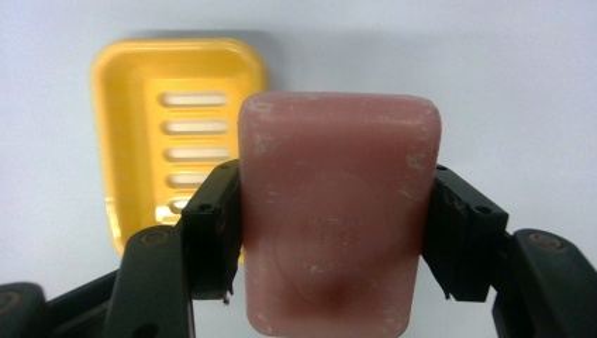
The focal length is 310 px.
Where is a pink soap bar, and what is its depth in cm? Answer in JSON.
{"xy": [338, 149], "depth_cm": 6.9}
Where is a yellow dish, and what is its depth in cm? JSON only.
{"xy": [172, 85], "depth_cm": 18.8}
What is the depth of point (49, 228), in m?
0.213
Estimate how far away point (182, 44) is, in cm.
16.2
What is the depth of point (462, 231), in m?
0.068
